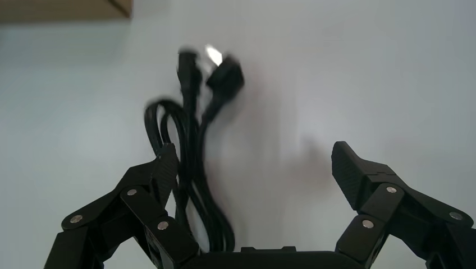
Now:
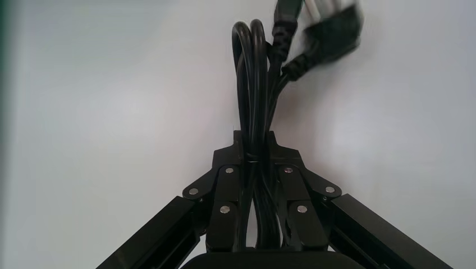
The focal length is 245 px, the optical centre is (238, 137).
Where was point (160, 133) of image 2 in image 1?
[85, 175]
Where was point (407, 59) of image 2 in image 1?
[283, 99]
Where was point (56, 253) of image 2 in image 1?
out of view
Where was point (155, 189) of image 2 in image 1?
hidden
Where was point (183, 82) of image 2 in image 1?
[103, 128]
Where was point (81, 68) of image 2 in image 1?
[0, 120]
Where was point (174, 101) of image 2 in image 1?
[96, 145]
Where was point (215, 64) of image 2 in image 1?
[130, 111]
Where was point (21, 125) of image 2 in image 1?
out of view
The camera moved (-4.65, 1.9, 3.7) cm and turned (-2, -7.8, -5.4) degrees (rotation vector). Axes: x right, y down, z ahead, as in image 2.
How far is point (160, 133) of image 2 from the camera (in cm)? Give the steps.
In image 1: (85, 175)
Lens distortion: small
Without the rotation = (85, 175) rotated by (2, 7.8, 5.4) degrees = (126, 152)
Parallax in x = 126 - 160 = -34 px
Pixels from centre = 126 - 238 = -112 px
Depth = (focal length * move right - pixels from centre * move ahead) / parallax = (245 * (-4.65) - (-112) * 3.7) / (-34) = (-1139.25 - (-414.4)) / (-34) = -724.85 / (-34) = 21.3 cm
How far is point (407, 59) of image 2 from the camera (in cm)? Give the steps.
In image 1: (283, 99)
Lens distortion: small
Without the rotation = (283, 99) rotated by (2, 7.8, 5.4) degrees = (323, 95)
Parallax in x = 323 - 407 = -84 px
Pixels from centre = 323 - 238 = 85 px
Depth = (focal length * move right - pixels from centre * move ahead) / parallax = (245 * (-4.65) - 85 * 3.7) / (-84) = (-1139.25 - 314.5) / (-84) = -1453.75 / (-84) = 17.3 cm
